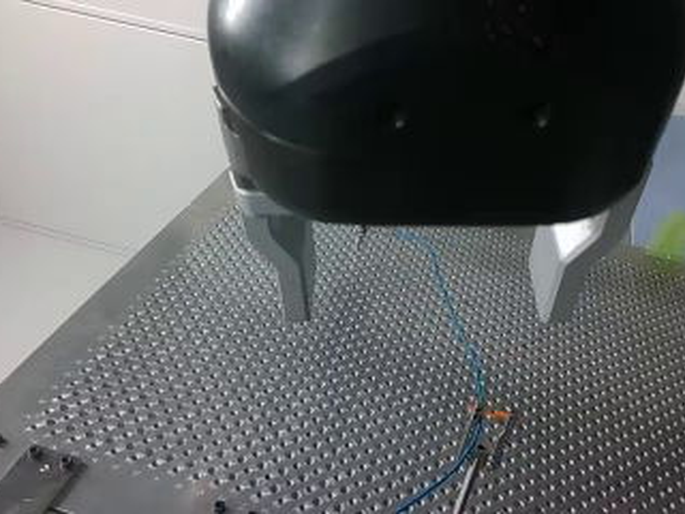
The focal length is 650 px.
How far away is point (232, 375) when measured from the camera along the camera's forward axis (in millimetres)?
698

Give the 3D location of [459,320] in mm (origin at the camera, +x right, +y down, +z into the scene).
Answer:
(149, 81, 823)

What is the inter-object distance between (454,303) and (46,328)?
1.281 m

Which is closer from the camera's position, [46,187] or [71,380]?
[71,380]

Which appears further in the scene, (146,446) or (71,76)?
(71,76)

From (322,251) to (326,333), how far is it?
174 mm

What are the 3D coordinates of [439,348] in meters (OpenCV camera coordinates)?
(0.117, 0.109, 0.773)

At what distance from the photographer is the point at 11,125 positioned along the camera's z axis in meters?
1.847

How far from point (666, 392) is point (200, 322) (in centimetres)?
55.7

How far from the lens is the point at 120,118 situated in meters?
1.732

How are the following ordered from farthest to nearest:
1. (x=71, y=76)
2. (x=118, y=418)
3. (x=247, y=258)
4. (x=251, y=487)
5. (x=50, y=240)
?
(x=50, y=240) > (x=71, y=76) > (x=247, y=258) > (x=118, y=418) > (x=251, y=487)

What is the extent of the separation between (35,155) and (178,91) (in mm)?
528

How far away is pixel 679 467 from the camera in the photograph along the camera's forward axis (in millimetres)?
658

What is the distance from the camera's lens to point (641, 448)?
0.675 m

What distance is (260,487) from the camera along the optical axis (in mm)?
585

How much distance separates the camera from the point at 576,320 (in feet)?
2.797

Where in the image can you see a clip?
(489, 414)

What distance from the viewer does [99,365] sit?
687mm
